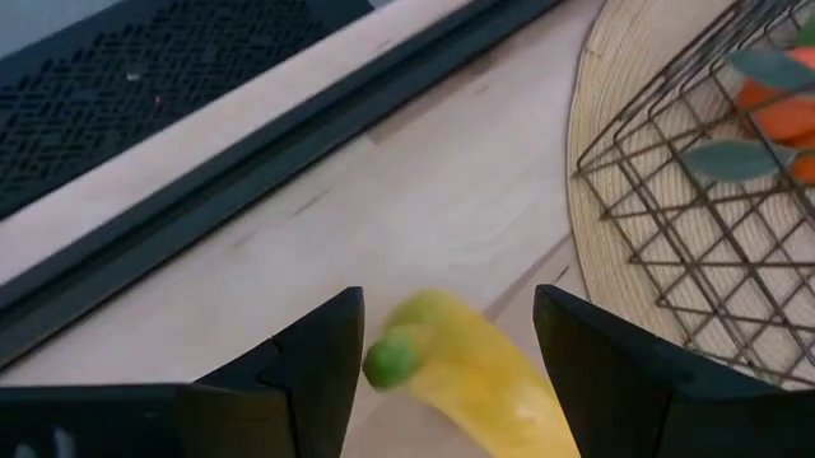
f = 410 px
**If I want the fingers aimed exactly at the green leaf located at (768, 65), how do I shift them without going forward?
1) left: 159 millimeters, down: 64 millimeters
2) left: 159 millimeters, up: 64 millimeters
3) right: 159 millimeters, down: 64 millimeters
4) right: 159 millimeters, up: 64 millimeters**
4) right: 159 millimeters, up: 64 millimeters

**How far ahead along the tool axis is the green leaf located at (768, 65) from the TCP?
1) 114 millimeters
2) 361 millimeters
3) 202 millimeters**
1) 114 millimeters

